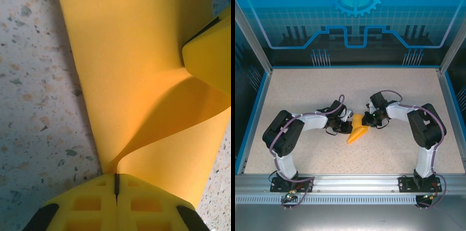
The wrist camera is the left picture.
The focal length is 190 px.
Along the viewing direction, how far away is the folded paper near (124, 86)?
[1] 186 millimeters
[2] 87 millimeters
2
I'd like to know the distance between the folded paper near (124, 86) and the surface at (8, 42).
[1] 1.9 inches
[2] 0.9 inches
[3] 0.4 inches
1
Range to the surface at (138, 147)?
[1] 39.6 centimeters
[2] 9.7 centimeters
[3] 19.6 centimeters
2
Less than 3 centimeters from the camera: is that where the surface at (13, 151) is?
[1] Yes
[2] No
2
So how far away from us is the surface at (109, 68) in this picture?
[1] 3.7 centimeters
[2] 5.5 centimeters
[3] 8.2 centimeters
3
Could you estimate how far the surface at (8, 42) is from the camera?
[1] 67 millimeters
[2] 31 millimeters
1
